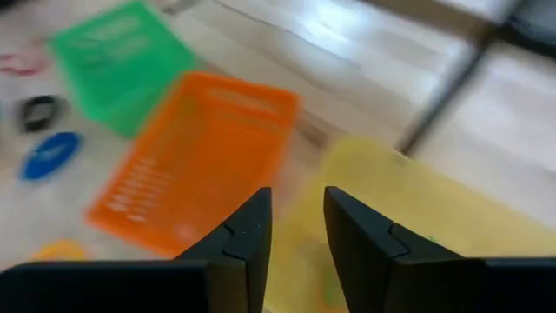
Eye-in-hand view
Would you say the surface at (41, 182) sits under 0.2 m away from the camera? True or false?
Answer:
False
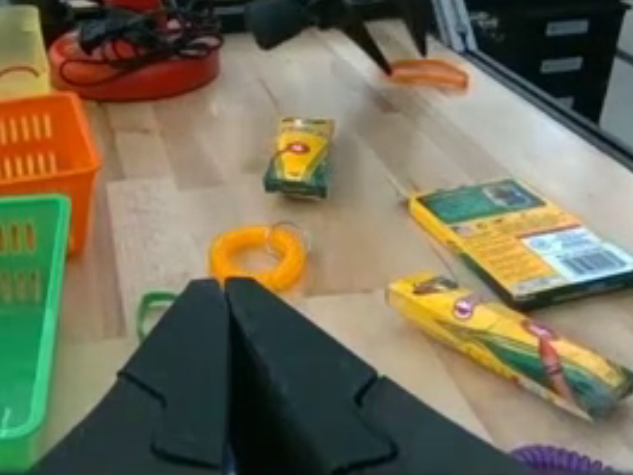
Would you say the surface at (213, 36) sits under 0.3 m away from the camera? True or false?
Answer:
False
